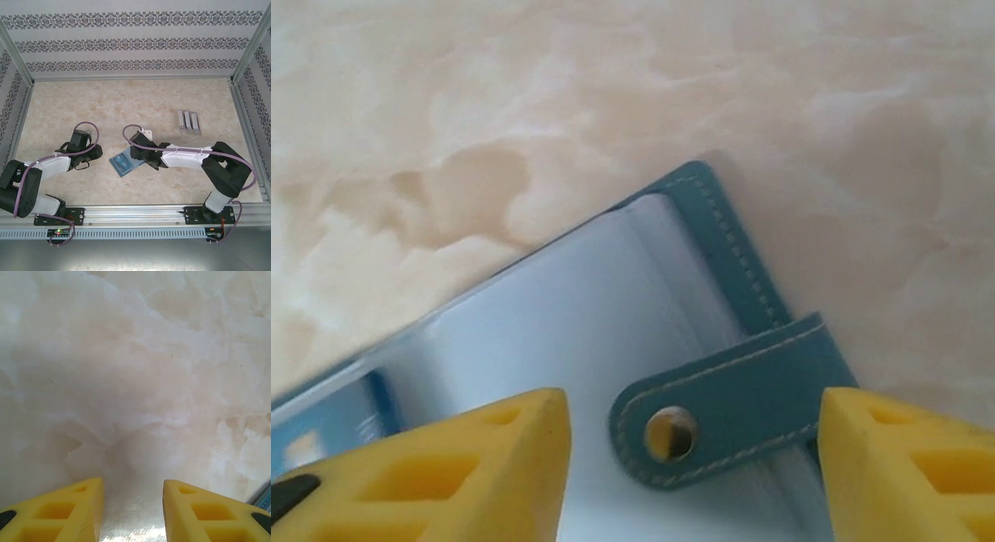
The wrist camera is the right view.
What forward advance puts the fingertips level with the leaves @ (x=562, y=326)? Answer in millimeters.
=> 40 mm
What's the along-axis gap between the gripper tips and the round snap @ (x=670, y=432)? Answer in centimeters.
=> 2 cm
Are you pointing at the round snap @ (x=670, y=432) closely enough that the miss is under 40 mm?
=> yes
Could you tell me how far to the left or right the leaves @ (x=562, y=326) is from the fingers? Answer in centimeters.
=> 3 cm to the left
